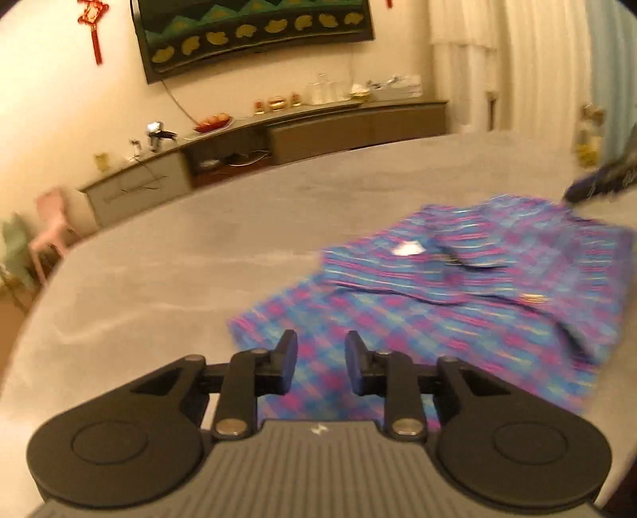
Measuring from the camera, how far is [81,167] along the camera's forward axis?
1337 millimetres

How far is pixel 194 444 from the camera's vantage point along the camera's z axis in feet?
0.174

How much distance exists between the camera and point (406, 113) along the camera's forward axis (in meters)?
1.481

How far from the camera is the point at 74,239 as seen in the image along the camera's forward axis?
4.987 feet

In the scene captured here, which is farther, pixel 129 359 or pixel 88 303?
pixel 88 303

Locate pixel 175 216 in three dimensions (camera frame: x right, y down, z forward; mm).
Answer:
(-259, -105, 500)

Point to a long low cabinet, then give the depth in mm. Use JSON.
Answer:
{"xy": [278, 139], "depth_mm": 1396}

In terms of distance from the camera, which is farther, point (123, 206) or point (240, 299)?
point (123, 206)

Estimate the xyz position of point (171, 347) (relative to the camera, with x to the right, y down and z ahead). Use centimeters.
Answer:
(-14.3, 7.1, 26.3)

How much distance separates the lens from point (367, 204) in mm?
404

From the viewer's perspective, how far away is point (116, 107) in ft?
4.040

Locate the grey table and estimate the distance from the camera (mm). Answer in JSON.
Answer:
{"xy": [179, 279], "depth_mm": 346}

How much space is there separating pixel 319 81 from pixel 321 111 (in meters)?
0.301

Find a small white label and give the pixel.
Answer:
[405, 248]

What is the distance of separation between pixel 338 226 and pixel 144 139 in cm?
163.2

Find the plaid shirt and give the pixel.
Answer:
(457,302)

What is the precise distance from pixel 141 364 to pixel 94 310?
160mm

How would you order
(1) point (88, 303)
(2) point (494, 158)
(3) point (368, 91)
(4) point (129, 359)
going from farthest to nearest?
(3) point (368, 91)
(2) point (494, 158)
(1) point (88, 303)
(4) point (129, 359)

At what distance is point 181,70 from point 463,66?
5.287ft

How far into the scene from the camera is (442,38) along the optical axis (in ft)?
4.159

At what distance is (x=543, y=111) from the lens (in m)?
1.202

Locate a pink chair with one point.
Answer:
(52, 227)
